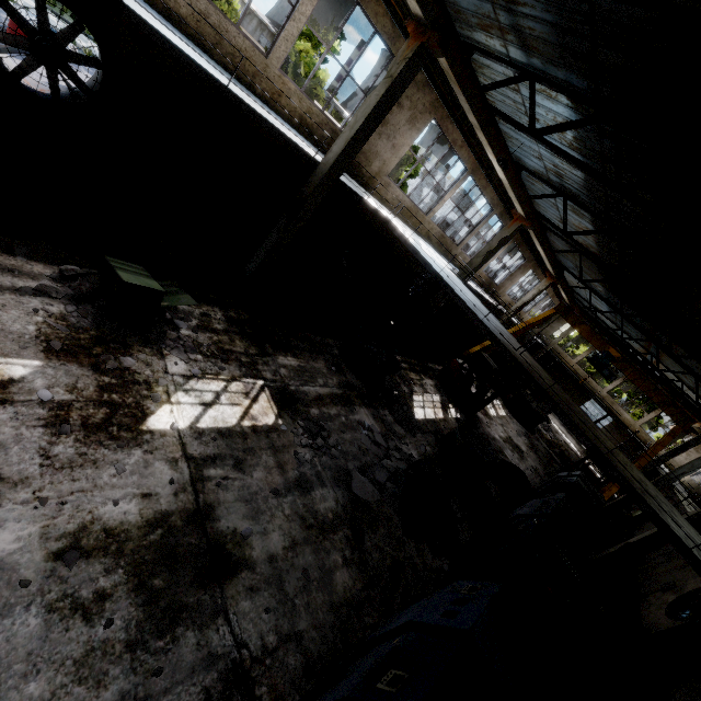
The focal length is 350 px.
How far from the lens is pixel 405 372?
15.1 m

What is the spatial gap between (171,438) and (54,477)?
1.56 meters

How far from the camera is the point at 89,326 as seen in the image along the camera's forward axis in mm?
6016

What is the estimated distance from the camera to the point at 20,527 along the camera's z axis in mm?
3756

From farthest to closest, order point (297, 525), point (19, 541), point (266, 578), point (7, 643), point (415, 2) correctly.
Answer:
point (415, 2) > point (297, 525) > point (266, 578) > point (19, 541) > point (7, 643)

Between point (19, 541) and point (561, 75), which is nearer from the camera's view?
point (19, 541)

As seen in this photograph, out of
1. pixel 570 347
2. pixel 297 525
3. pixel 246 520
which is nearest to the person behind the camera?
pixel 246 520

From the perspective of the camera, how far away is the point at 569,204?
1612 centimetres

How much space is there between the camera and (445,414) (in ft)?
48.7

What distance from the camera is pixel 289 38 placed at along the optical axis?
9359 mm

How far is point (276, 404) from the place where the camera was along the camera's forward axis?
26.1 feet

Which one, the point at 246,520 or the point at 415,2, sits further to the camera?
the point at 415,2

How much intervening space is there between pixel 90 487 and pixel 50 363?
6.74 feet

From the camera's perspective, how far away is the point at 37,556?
3.69 meters

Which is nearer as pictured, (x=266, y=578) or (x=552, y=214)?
(x=266, y=578)

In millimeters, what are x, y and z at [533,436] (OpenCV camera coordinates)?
(12219, 5727, 23344)

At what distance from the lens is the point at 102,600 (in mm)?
3799

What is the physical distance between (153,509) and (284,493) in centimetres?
224

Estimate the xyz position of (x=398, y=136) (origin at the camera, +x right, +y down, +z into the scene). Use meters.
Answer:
(1.78, -7.99, 13.09)

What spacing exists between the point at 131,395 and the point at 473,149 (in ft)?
52.7

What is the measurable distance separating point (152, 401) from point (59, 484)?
1805 mm

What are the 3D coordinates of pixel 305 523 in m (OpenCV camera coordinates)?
(-0.81, 3.09, 6.27)

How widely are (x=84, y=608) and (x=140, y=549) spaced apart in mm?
740
